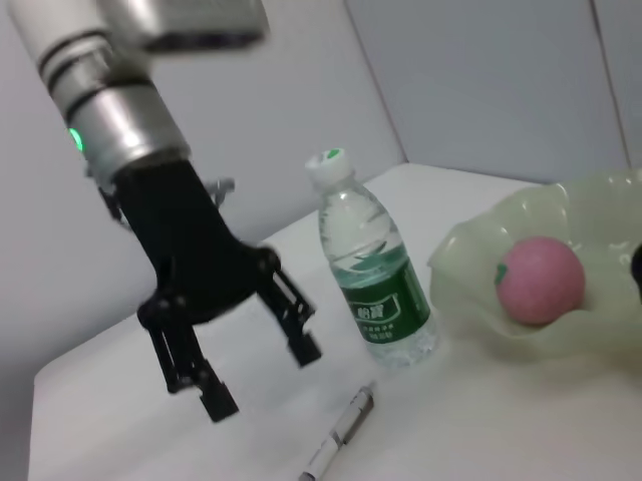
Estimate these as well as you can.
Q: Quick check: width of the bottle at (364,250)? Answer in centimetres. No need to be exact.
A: Best guess: 6 centimetres.
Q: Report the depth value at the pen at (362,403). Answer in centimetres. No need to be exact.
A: 45 centimetres, roughly.
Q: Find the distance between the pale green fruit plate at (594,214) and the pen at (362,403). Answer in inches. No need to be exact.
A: It comes to 10 inches.
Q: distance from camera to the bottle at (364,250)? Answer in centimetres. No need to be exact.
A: Around 44 centimetres.
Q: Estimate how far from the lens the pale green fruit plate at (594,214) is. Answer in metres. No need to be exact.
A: Close to 0.51 metres.
